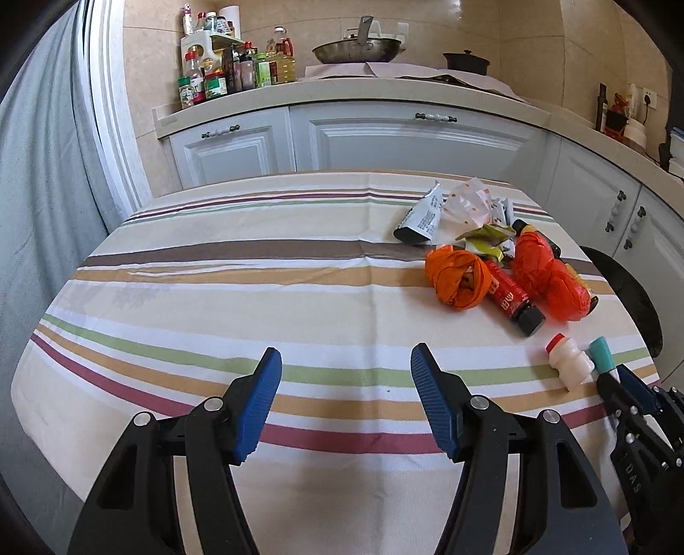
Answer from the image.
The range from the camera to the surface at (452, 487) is 3.8 in.
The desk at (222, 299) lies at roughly 7.9 in from the camera.
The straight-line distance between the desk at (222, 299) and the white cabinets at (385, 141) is 24.9 in.
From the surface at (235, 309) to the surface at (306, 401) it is 3.8 in.
